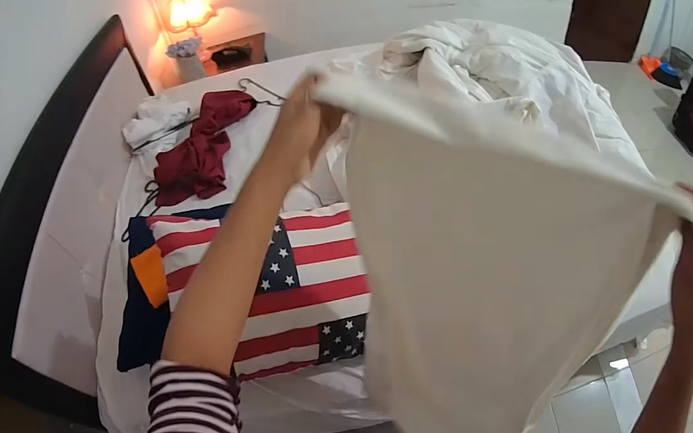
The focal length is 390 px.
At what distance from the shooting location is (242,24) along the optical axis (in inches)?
85.77

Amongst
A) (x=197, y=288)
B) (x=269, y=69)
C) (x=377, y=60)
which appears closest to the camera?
(x=197, y=288)

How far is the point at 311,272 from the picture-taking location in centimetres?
74.6

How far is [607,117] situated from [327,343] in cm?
117.5

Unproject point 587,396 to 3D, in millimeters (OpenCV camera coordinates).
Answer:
(919, 674, 1155)

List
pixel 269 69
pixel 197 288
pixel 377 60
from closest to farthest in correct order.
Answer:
1. pixel 197 288
2. pixel 377 60
3. pixel 269 69

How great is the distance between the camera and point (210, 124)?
1.36 meters

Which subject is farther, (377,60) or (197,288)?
(377,60)

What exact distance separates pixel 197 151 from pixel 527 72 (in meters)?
1.15

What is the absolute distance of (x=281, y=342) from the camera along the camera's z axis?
0.72 meters

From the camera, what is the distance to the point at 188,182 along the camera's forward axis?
4.025 feet

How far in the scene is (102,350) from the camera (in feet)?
2.93

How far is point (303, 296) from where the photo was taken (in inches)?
28.17

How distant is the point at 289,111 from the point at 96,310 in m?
1.02

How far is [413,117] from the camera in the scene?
378 millimetres

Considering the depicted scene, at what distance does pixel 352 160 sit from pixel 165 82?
1884 mm

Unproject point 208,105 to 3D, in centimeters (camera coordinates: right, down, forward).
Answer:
(-53.1, -43.1, 139.3)

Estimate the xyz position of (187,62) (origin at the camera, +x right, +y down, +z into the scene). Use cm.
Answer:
(-87.2, -85.5, 189.5)

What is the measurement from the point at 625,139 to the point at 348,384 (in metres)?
1.16

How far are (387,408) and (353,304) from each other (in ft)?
0.74

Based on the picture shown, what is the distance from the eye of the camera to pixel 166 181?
124.8 cm

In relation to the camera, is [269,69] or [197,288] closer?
[197,288]
